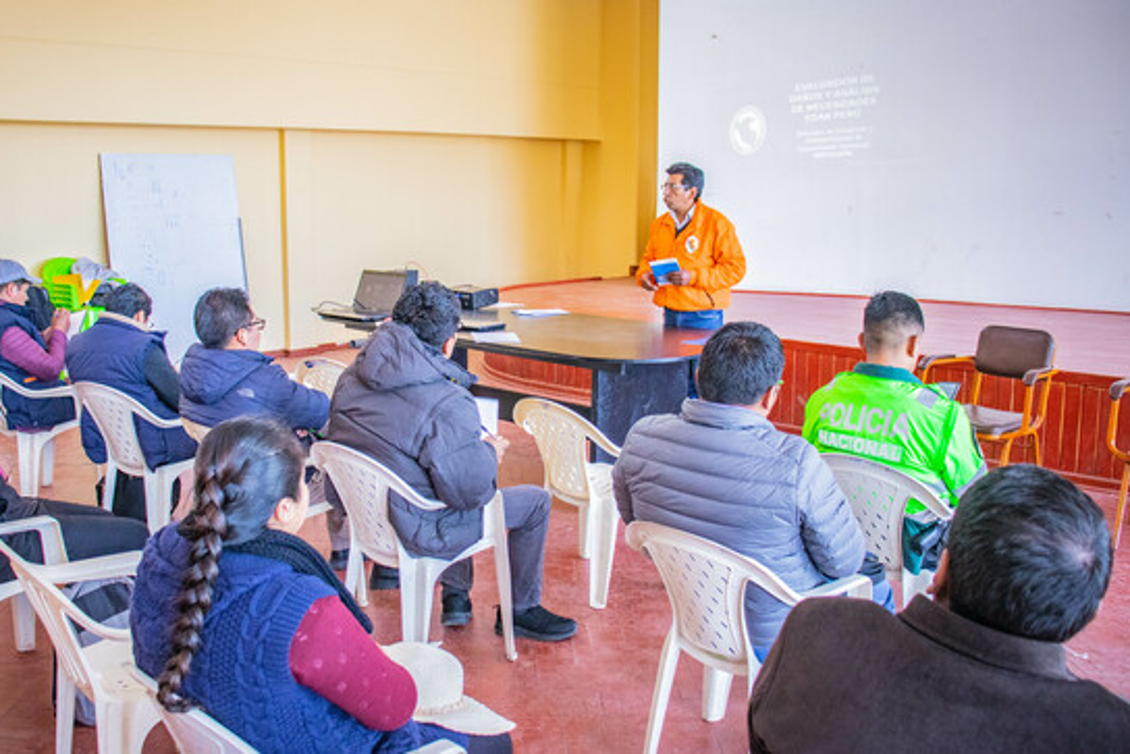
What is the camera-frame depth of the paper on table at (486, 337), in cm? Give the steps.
Edge pixels: (459, 336), (519, 337)
True size across the view ~ 28.9 cm
Apparent size = sqrt((519 - 459)**2 + (337 - 336)**2) = 60 px
Focal length ~ 1050 px
Depth = focal length * true size / apparent size = 1050 * 28.9 / 60 = 505.8 cm
